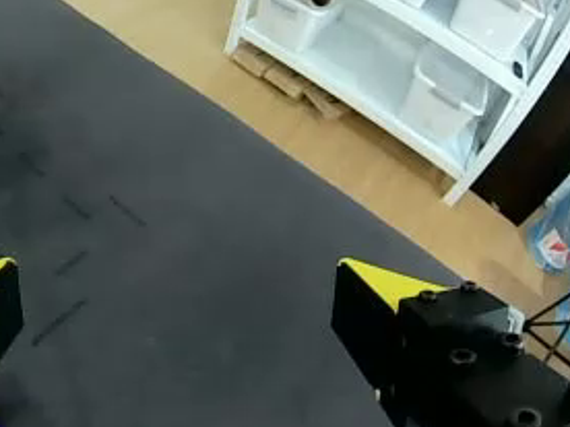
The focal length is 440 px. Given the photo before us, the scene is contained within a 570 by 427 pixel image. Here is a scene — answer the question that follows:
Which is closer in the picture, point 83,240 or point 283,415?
point 283,415

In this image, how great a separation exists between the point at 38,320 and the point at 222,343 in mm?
150

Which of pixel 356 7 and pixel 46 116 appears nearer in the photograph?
pixel 46 116

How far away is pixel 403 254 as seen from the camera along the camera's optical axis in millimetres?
468

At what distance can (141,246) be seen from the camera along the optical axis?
37.5 centimetres

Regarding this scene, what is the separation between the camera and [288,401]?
0.343 m

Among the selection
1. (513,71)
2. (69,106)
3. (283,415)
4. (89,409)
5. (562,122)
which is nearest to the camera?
(89,409)

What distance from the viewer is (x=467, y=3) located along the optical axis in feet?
3.892

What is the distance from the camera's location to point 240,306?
37.7cm

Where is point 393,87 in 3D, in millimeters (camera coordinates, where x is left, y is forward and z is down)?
(-444, 1657, -477)

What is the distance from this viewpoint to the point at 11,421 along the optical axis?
25.3 cm

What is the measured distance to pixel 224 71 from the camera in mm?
1681

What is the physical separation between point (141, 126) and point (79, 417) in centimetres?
30.8

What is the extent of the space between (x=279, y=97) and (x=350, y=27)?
19.63 inches

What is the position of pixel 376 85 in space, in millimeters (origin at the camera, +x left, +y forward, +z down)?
(-370, 1632, -479)

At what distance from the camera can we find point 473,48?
123.8 cm

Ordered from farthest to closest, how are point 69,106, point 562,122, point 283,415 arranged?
point 562,122 > point 69,106 > point 283,415

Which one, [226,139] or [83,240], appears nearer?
[83,240]

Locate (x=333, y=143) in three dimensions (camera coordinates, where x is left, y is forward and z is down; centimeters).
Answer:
(-18.5, 163.1, -25.8)

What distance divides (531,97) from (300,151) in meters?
0.842

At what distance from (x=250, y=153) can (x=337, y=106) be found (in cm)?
128.2

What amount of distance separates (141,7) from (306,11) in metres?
0.836

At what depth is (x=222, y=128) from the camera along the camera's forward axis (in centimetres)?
48.7
